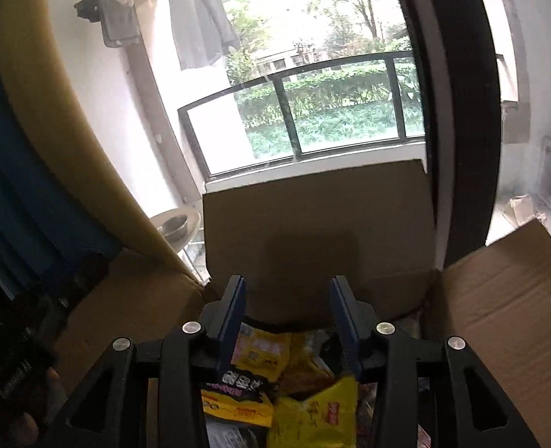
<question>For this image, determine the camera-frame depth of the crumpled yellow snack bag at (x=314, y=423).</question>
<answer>14.1 cm</answer>
